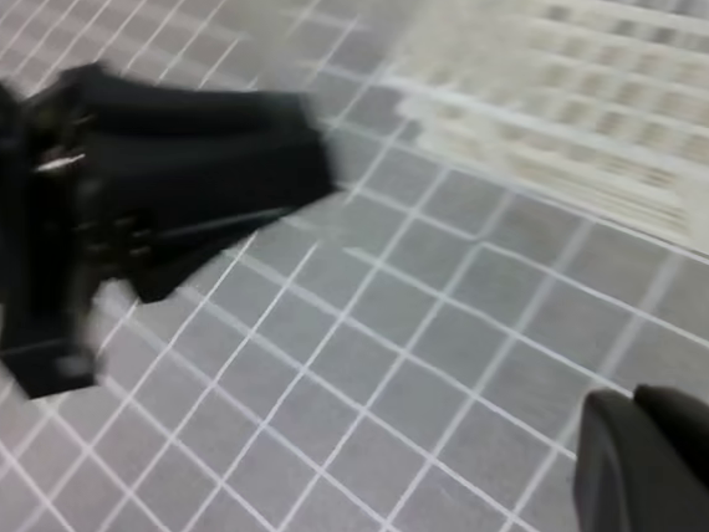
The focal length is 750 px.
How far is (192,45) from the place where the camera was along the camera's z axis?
617 mm

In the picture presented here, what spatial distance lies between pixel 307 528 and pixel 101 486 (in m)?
0.141

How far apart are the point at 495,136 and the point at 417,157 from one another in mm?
74

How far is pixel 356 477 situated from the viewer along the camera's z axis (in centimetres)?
38.4

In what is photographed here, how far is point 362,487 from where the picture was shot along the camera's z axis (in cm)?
38.0

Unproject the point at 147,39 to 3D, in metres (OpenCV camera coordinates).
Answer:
(-0.175, -0.192, 0.647)

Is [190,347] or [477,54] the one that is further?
[190,347]

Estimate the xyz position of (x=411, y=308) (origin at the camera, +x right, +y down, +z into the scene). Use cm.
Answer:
(3.1, 2.4, 41.9)

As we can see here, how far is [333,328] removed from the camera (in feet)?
1.421

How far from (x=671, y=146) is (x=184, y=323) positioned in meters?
0.299

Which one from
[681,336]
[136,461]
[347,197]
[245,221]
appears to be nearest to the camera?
[245,221]

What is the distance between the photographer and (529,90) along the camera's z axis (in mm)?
380

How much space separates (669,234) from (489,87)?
4.51 inches

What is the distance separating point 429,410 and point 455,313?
0.181 feet

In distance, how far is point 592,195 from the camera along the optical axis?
0.395 metres

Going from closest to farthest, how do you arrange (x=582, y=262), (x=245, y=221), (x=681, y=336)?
(x=245, y=221), (x=681, y=336), (x=582, y=262)

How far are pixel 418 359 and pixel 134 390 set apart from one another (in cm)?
18.6

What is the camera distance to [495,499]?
0.352 m

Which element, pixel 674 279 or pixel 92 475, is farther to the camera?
pixel 92 475

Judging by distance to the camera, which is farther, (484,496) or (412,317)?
(412,317)

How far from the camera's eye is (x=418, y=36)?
432mm

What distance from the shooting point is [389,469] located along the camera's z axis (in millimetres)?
380

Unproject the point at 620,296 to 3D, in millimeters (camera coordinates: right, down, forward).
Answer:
(130, 15, 375)
